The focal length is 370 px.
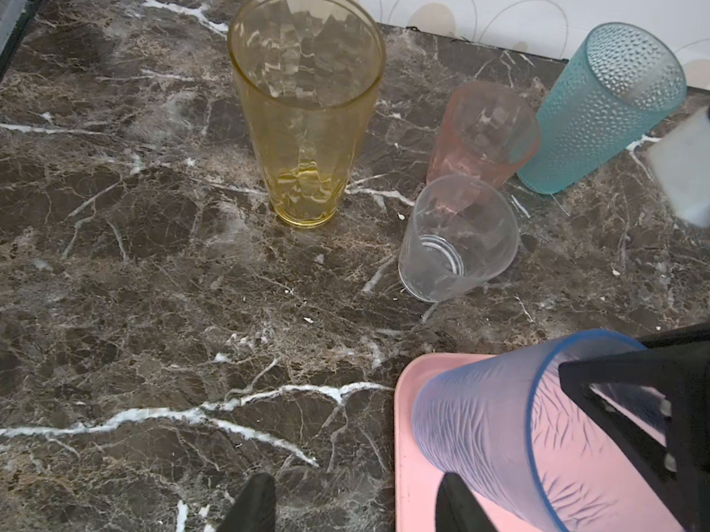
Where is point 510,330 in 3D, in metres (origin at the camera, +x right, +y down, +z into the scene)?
(0.131, 0.052, 0.311)

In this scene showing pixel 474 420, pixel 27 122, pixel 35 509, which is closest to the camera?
pixel 474 420

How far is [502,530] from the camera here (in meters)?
0.252

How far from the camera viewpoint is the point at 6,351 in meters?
0.255

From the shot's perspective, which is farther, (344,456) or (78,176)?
(78,176)

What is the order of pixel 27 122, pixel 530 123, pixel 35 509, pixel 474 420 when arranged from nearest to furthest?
pixel 474 420
pixel 35 509
pixel 530 123
pixel 27 122

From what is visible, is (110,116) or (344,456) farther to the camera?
(110,116)

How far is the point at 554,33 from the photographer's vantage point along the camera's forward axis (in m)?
0.451

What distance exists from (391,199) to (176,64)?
236 mm

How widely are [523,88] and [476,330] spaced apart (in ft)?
0.884

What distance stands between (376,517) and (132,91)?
38.8 centimetres

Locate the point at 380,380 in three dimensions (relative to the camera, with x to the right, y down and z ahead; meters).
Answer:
(0.020, 0.083, 0.282)

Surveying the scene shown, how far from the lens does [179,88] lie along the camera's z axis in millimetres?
353

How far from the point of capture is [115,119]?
1.089 feet

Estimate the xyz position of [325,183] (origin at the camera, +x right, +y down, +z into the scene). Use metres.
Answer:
(-0.020, -0.053, 0.260)

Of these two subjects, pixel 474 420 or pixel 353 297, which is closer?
pixel 474 420

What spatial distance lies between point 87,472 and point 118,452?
20 millimetres

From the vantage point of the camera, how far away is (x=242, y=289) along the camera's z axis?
29.3 centimetres

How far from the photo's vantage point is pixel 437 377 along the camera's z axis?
0.838ft

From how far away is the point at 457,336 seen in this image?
30.3 centimetres

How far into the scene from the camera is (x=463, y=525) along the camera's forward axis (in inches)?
2.86

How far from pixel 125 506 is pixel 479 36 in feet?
1.788

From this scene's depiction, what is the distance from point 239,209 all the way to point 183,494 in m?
0.202
